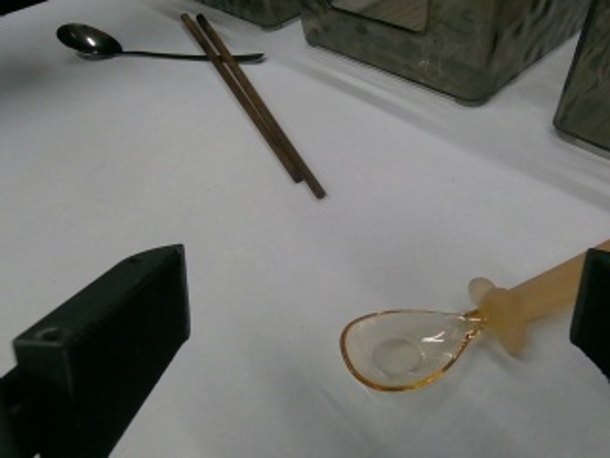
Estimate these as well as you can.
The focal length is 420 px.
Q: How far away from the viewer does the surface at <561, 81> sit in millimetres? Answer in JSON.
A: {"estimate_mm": 216}
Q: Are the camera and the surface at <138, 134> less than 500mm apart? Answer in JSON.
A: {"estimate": true}
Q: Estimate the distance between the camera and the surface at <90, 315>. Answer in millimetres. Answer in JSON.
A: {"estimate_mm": 63}
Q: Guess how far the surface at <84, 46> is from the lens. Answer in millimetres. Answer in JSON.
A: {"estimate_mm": 339}
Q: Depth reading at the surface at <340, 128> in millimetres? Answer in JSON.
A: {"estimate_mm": 224}
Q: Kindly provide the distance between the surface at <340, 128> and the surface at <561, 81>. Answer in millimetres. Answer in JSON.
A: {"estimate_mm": 125}
